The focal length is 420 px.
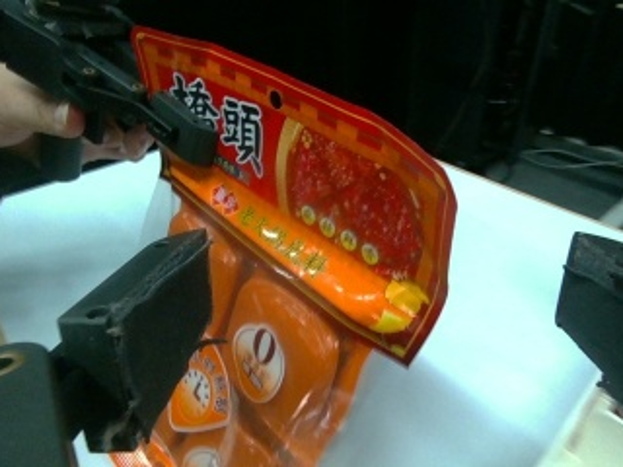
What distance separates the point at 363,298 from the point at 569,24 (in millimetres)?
2209

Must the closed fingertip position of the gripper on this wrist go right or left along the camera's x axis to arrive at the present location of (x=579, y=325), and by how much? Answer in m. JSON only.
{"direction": "right", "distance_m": 0.038}

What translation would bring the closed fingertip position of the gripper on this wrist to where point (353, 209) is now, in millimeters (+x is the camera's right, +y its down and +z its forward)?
(0, -16, 59)

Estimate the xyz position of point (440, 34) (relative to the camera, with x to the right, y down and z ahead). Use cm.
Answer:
(43.5, -67.1, 138.8)

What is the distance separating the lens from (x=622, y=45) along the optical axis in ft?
5.54

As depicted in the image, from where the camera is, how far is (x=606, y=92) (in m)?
1.80

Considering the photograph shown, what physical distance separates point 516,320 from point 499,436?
0.351 ft

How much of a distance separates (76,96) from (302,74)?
1.50 m

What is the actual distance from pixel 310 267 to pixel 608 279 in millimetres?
122

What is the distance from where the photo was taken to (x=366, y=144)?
155mm

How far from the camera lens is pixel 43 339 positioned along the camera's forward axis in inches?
13.81

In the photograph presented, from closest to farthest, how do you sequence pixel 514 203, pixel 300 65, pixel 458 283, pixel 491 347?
pixel 491 347 < pixel 458 283 < pixel 514 203 < pixel 300 65

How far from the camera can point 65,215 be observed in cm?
49.7

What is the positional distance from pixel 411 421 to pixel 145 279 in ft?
0.81

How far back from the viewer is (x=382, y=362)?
0.31 meters

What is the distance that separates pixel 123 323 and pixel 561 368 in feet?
1.05

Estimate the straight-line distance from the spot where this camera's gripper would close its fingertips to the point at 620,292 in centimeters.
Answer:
5.5

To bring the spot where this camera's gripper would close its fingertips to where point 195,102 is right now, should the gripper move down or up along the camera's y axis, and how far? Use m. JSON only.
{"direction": "up", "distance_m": 0.070}

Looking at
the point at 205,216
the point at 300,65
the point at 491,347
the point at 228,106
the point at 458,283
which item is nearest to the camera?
the point at 228,106

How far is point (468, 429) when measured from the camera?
264 mm

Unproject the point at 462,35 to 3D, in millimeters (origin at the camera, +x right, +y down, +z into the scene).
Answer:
(509, -668, 1389)

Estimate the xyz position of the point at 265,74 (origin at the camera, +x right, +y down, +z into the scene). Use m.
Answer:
(-0.018, -0.065, 0.174)

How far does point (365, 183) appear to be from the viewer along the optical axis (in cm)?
16.2

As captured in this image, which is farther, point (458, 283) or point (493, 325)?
point (458, 283)

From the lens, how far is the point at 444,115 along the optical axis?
1.57m

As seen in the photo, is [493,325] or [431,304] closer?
[431,304]
